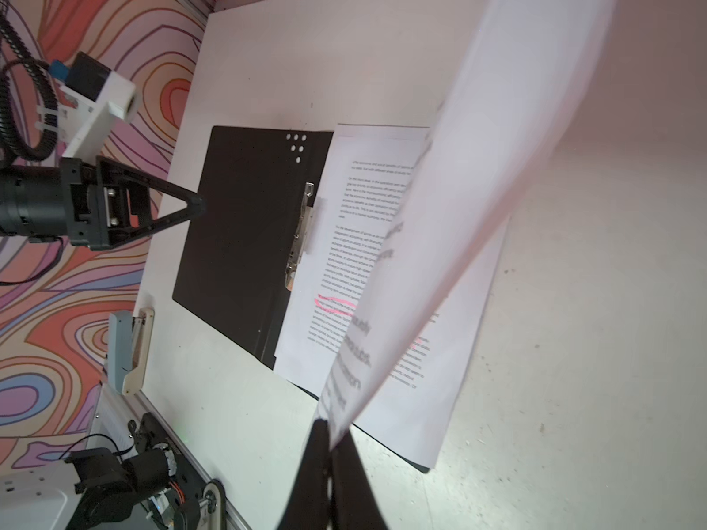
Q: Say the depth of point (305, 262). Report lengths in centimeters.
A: 38.6 centimetres
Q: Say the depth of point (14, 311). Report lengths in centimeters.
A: 48.0 centimetres
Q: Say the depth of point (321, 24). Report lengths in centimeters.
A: 42.0 centimetres
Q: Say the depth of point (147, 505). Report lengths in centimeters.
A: 48.3 centimetres
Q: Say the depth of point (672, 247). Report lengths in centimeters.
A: 23.6 centimetres
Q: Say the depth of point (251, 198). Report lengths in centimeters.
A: 44.9 centimetres
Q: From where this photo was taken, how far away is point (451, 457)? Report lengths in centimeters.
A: 28.7 centimetres
